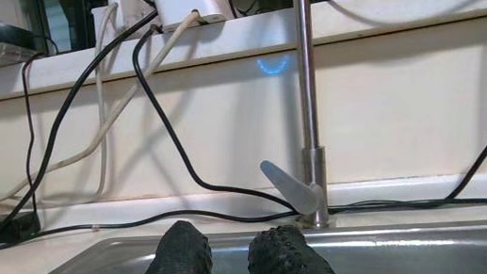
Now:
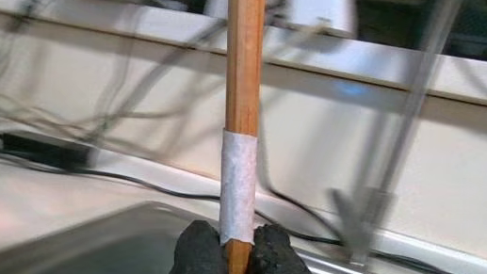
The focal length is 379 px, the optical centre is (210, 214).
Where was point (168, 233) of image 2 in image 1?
[124, 264]
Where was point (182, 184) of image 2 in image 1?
[130, 213]
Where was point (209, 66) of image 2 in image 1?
[110, 94]
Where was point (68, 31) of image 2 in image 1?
out of view
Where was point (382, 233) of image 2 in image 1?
[332, 188]
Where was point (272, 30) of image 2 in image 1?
[154, 39]
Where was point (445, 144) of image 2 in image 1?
[352, 83]
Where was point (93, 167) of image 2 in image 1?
[41, 229]
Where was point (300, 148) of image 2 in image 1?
[225, 137]
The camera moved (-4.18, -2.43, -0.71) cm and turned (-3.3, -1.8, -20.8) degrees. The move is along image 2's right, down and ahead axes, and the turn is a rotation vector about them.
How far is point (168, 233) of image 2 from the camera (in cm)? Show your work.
In image 1: (124, 264)
Lens distortion: small
Corrected for the turn = (124, 264) rotated by (3.3, 1.8, 20.8) degrees = (128, 211)
Shift in x = 128 - 168 = -40 px
Pixels from centre = 128 - 210 = -82 px
Depth = (focal length · move right - pixels from centre · move ahead) / shift = (379 · (-4.18) - (-82) · (-0.71)) / (-40) = (-1584.22 - 58.22) / (-40) = -1642.44 / (-40) = 41.1 cm
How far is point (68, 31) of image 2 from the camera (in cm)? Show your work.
In image 1: out of view, so can't triangulate
Depth ≈ 56.2 cm
